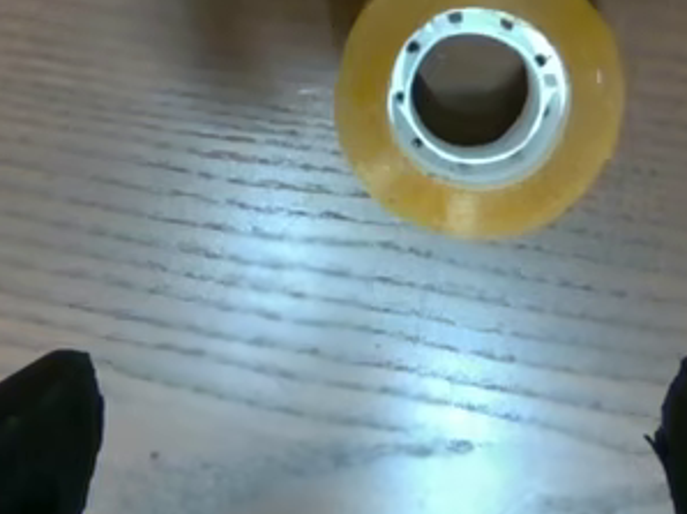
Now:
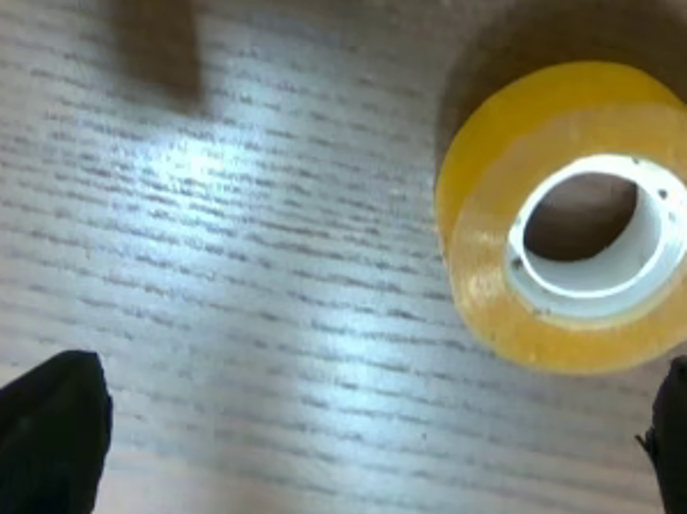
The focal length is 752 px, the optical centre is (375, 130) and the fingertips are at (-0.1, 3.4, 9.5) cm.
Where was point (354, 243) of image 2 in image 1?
[278, 146]
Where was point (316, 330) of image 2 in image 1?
[258, 238]
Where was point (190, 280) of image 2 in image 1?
[139, 195]
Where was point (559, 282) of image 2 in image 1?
[458, 153]
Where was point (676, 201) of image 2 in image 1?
[551, 62]
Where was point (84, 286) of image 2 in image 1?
[50, 209]
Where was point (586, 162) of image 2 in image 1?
[449, 22]
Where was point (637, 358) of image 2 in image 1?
[540, 217]
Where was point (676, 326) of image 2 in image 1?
[570, 180]
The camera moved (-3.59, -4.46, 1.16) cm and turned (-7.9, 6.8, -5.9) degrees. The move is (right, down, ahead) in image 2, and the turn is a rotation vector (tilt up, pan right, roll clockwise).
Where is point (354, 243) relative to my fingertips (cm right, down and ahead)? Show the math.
In image 1: (278, 146)
Lens distortion: small
Corrected for the turn = (278, 146) rotated by (7.9, -6.8, 5.9) degrees = (189, 26)
Parallax in y = 26 - 243 = -217 px
Pixels from centre = 26 - 130 = -104 px
Depth = (focal length * move down - pixels from centre * move ahead) / parallax = (752 * (-4.46) - (-104) * 1.16) / (-217) = (-3353.92 - (-120.64)) / (-217) = -3233.28 / (-217) = 14.9 cm
Right of the camera = (x - centre x) * depth / focal length = (354 - 375) * 14.9 / 752 = -0.4 cm
Down from the camera = (y - centre y) * depth / focal length = (243 - 130) * 14.9 / 752 = 2.2 cm
Offset = (right, down, depth) - fingertips = (-0.4, 2.2, 14.9) - (-0.1, 3.4, 9.5) = (-0.3, -1.2, 5.4) cm
Between the fingers? no
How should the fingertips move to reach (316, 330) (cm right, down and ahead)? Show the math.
In image 1: (258, 238)
Lens distortion: small
Corrected for the turn = (258, 238) rotated by (7.9, -6.8, 5.9) degrees = (161, 118)
Parallax in y = 118 - 330 = -212 px
Pixels from centre = 118 - 130 = -12 px
Depth = (focal length * move down - pixels from centre * move ahead) / parallax = (752 * (-4.46) - (-12) * 1.16) / (-212) = (-3353.92 - (-13.92)) / (-212) = -3340 / (-212) = 15.8 cm
Right of the camera = (x - centre x) * depth / focal length = (316 - 375) * 15.8 / 752 = -1.2 cm
Down from the camera = (y - centre y) * depth / focal length = (330 - 130) * 15.8 / 752 = 4.2 cm
Offset = (right, down, depth) - fingertips = (-1.2, 4.2, 15.8) - (-0.1, 3.4, 9.5) = (-1.1, 0.8, 6.3) cm
Between the fingers? no
